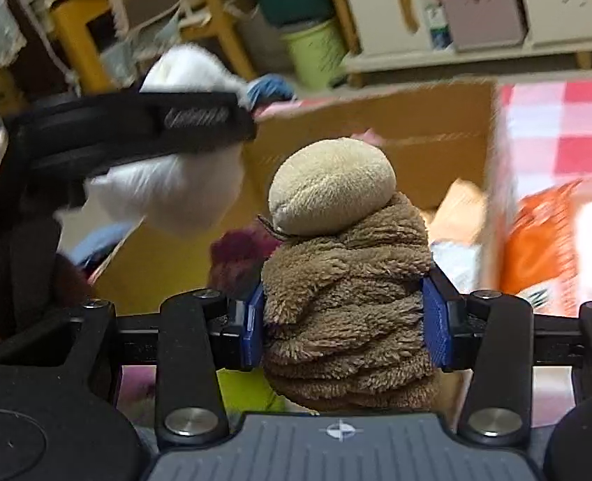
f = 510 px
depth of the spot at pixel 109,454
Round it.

2 inches

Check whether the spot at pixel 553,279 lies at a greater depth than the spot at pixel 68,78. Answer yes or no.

no

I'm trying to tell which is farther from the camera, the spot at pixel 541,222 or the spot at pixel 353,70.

the spot at pixel 353,70

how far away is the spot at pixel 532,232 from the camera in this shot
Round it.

9 inches

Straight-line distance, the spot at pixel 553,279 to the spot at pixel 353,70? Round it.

58 inches

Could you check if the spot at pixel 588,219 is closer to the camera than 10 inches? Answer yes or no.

yes

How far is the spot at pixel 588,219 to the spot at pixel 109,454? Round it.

9 inches

